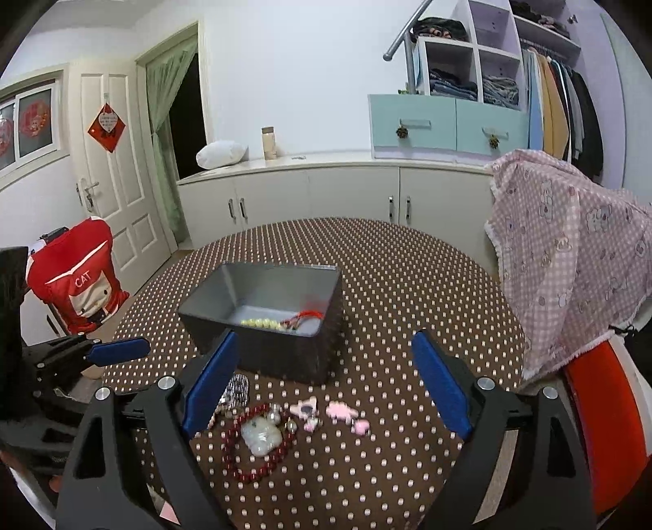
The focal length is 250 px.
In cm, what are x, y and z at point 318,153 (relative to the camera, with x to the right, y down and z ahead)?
(-3.9, -62.3, 130.8)

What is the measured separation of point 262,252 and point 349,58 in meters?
1.28

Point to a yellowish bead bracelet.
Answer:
[261,323]

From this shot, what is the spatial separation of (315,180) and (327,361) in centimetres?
91.1

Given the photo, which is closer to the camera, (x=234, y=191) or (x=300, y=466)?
(x=300, y=466)

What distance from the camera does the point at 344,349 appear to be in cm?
23.9

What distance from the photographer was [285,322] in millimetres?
269

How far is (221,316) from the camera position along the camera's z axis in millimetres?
269

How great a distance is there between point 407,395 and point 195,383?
0.18m

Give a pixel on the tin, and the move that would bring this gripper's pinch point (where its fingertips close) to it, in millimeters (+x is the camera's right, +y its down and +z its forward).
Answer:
[281,351], offset (-35, 30, 57)

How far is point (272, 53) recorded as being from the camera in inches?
42.69

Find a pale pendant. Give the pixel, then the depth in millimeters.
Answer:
[263,436], 157 millimeters

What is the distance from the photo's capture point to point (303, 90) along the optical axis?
3.886 ft

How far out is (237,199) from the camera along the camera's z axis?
1126 millimetres

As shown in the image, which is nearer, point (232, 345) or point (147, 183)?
point (232, 345)

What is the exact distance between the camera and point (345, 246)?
1.415 feet

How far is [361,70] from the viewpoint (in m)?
1.05

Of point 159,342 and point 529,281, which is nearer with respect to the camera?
point 159,342

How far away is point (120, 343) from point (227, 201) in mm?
1114

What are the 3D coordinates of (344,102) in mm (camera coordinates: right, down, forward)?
(108, -900, 1174)
